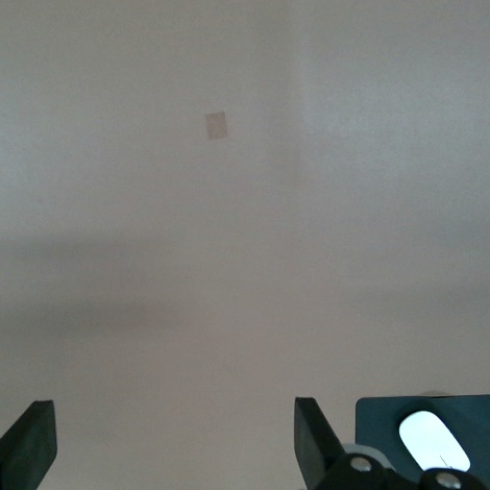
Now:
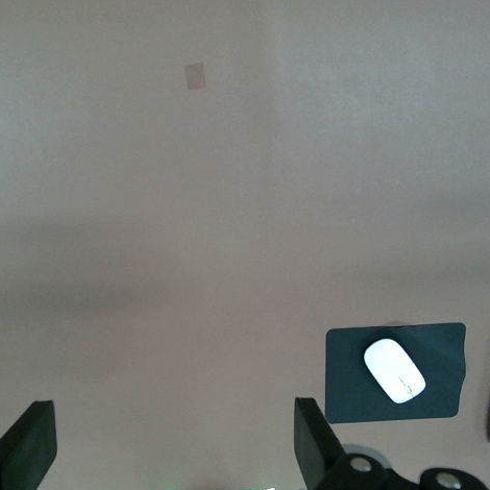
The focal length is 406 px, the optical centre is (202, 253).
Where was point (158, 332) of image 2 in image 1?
[171, 396]
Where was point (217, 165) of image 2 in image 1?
[238, 218]
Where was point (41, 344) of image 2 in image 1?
hidden
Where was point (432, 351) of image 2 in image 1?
[476, 426]
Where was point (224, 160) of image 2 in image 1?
[246, 213]
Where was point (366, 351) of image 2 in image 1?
[401, 424]
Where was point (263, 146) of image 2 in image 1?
[288, 199]
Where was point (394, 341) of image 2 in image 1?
[433, 414]
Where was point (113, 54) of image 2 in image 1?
[129, 102]
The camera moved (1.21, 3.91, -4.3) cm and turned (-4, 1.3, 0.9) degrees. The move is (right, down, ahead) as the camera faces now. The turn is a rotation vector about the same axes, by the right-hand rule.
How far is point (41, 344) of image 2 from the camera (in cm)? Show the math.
In image 1: hidden, so can't triangulate
Estimated depth ~ 60.1 cm
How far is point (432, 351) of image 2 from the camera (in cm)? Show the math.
In image 1: (476, 426)
Lens distortion: small
Corrected for the turn = (476, 426) rotated by (4, -1.3, -0.9) degrees = (458, 387)
Disparity in y = 387 - 351 = 36 px
Pixels from centre = 387 - 253 = 134 px
Depth = (focal length * move down - pixels from centre * move ahead) / disparity = (406 * 3.91 - 134 * (-4.3)) / 36 = (1587.46 - (-576.2)) / 36 = 2163.66 / 36 = 60.1 cm
